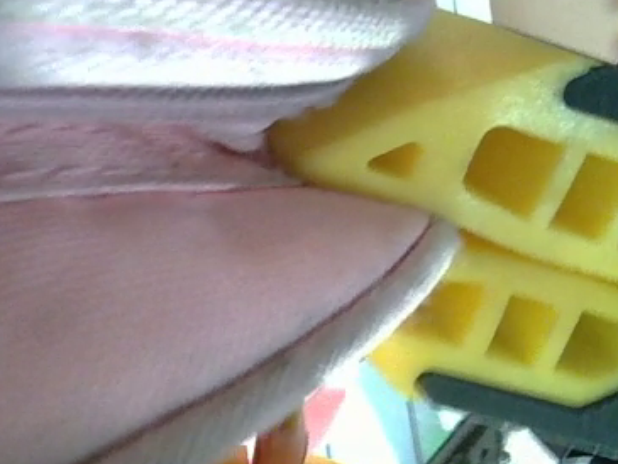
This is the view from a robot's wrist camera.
the spot at (554,11) vs the spot at (508,190) nearer camera: The spot at (508,190).
the spot at (83,325) vs the spot at (415,300) nearer camera: The spot at (83,325).
the spot at (393,24) vs the spot at (115,393) nearer camera: The spot at (115,393).
distance from the spot at (393,24) to the spot at (217,273): 4.2 centimeters.
the spot at (217,273) observed depth: 6.9 centimeters.
